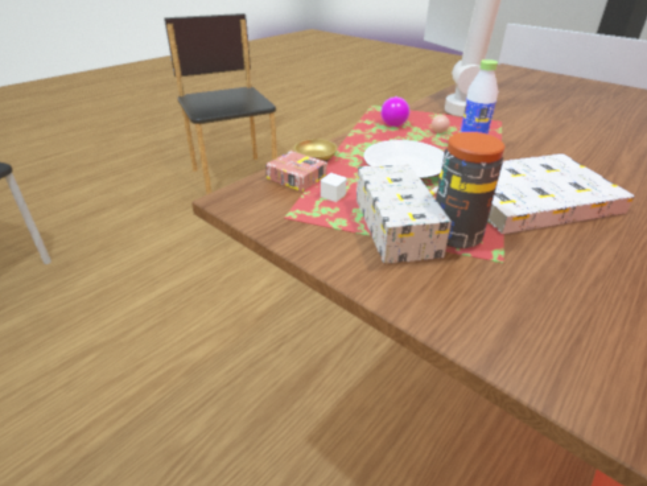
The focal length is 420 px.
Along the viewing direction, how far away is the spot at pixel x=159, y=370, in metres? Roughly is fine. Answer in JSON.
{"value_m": 1.43}

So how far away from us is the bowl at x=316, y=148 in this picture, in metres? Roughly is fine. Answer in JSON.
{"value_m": 0.86}

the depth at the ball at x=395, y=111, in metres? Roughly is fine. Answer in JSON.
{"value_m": 0.93}

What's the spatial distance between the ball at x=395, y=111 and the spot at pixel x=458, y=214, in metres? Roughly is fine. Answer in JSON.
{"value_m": 0.45}

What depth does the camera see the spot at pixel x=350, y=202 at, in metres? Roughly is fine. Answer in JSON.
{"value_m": 0.71}

